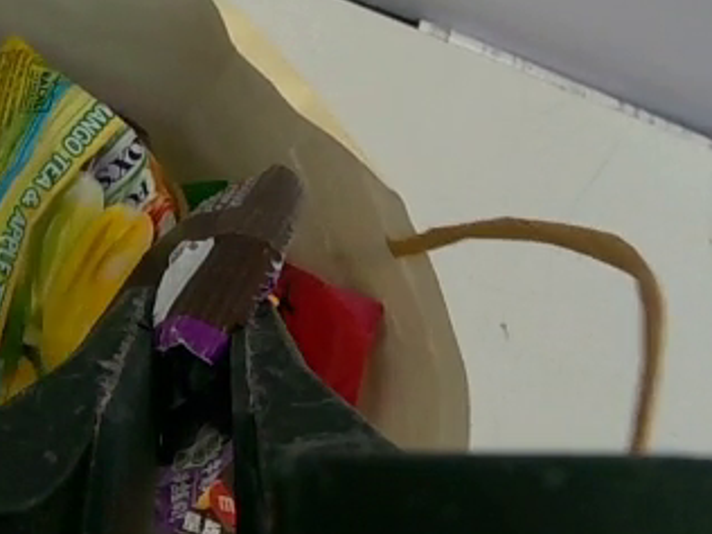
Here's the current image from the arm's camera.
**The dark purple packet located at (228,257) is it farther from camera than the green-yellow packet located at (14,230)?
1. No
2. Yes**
1.

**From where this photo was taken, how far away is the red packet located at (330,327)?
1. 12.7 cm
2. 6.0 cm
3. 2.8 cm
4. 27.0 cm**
4.

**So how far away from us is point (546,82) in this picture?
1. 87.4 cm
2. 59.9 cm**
2.

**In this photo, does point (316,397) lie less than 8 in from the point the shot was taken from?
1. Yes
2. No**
1.

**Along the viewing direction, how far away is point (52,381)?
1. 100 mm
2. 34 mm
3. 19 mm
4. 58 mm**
1.

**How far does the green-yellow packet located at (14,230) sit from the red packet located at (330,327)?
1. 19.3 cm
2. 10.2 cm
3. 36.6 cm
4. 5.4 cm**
2.

